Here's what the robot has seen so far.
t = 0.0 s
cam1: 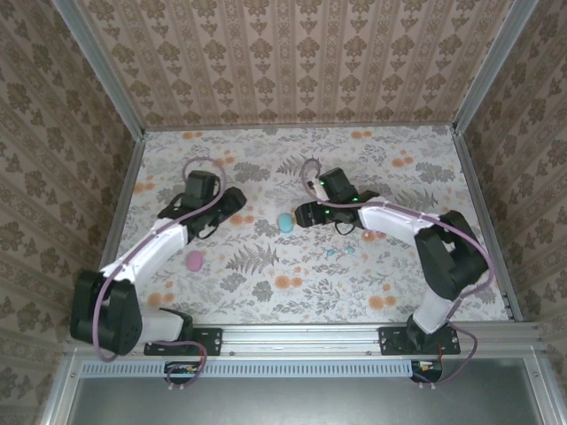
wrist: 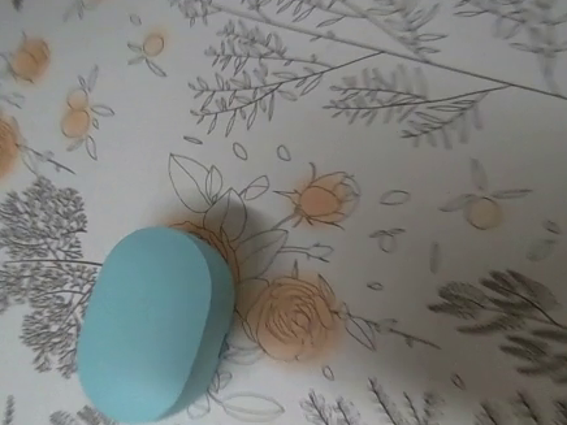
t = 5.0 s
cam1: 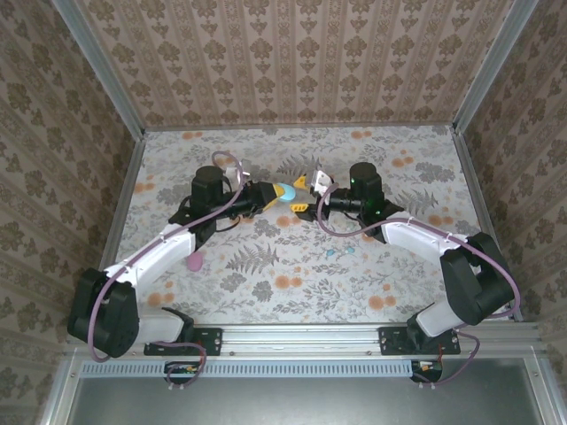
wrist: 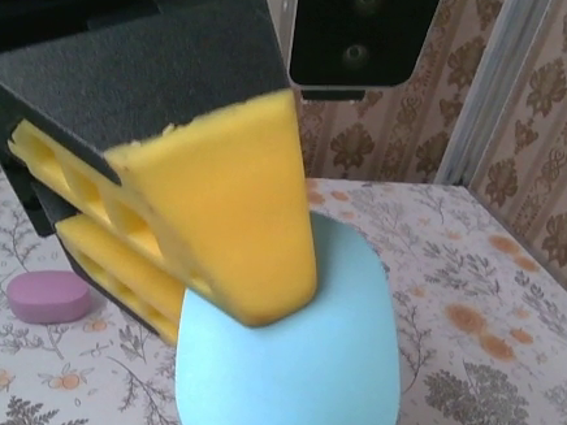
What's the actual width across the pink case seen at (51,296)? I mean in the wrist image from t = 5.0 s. 4.2 cm
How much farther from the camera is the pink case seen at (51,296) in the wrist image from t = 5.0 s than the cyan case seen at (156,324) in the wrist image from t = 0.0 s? 23.7 cm
